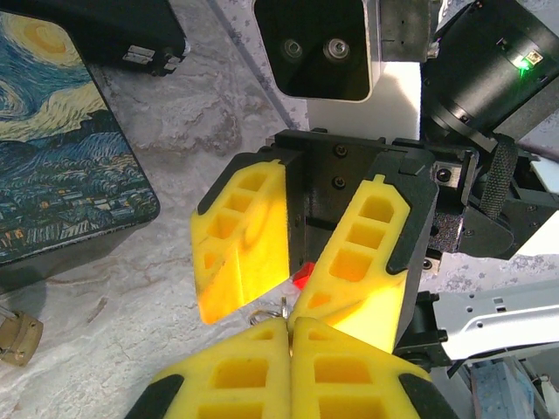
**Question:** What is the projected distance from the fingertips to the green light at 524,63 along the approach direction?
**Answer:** That'd be 10.8 centimeters.

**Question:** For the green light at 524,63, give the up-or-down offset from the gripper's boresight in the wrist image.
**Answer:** 6.5 centimeters up.

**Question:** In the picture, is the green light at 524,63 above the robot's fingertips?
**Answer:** Yes.

